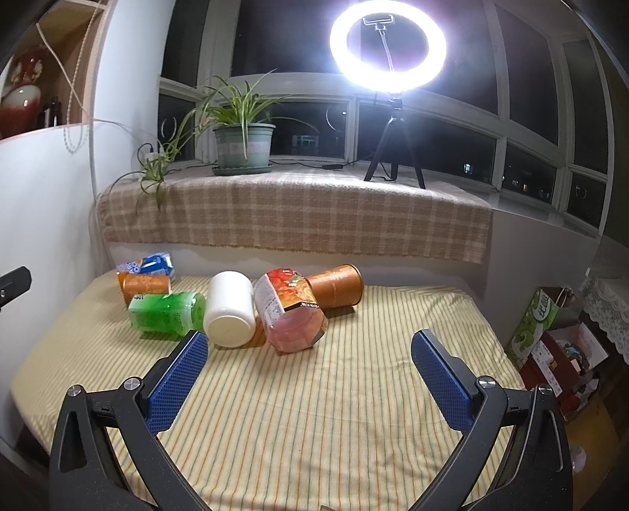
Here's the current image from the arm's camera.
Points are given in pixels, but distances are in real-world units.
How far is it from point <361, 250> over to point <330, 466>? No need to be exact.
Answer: About 36 cm.
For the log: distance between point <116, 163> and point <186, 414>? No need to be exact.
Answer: About 66 cm.
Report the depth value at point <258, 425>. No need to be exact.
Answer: About 21 cm.
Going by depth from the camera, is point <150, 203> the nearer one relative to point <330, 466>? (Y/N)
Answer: N.
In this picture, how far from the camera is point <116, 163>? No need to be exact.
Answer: About 47 cm.
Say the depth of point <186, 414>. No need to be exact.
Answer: About 20 cm.
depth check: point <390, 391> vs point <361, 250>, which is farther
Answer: Point <361, 250>.
